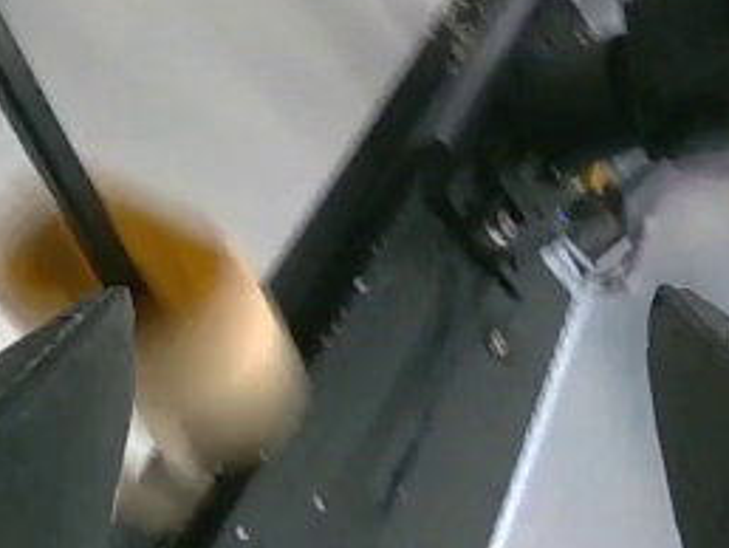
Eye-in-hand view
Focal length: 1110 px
So how far away from us is pixel (498, 512) in this picture? Give it in cm. Format: JSON Answer: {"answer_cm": 48.0}
Can you see whether pixel (493, 210) or pixel (278, 464) is farther from the camera? Format: JSON Answer: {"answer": "pixel (493, 210)"}
How far does pixel (510, 193) lie from the point of view of this shot? Give it in cm. Format: JSON Answer: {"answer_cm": 52.2}
